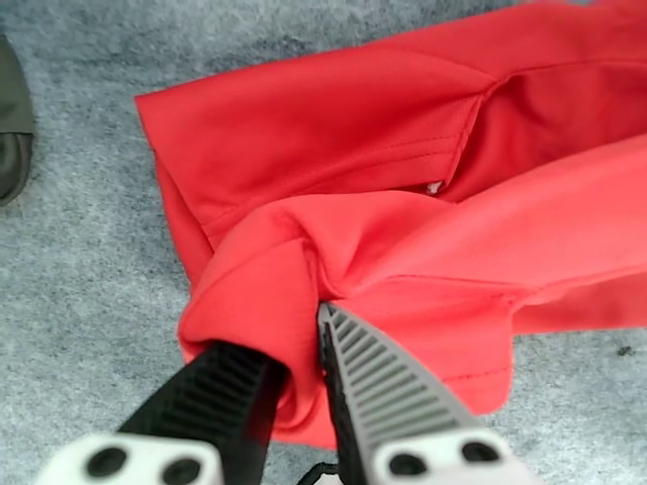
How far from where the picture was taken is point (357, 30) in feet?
0.562

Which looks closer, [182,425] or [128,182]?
[182,425]

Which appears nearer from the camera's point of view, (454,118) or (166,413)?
(166,413)

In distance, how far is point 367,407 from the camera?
0.288 feet

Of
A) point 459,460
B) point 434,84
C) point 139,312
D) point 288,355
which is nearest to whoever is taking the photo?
point 459,460

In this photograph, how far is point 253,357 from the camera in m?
0.107

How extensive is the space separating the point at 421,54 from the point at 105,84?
0.122 metres

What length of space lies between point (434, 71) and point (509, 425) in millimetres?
201

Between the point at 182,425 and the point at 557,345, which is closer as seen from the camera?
the point at 182,425

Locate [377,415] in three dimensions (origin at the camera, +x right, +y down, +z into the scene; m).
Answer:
(0.010, 0.032, 0.086)

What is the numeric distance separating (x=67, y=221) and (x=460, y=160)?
0.173 meters

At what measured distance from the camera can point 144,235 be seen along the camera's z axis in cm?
21.0

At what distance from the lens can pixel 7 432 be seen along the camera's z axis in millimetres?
266

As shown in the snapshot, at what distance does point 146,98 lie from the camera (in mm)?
166

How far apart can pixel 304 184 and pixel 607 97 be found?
0.116 meters

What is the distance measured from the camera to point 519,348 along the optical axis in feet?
0.768

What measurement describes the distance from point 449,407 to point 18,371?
249mm

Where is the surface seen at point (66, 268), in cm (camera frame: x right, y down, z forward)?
(-12.2, 1.2, 21.8)

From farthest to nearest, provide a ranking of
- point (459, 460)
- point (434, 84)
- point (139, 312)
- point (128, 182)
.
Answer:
point (139, 312), point (128, 182), point (434, 84), point (459, 460)

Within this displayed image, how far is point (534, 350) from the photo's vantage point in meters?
0.234

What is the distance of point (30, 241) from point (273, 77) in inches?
5.54

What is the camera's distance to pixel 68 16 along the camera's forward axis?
17.0cm

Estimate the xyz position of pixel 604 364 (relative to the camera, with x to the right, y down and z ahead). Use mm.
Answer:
(146, 63, 238)
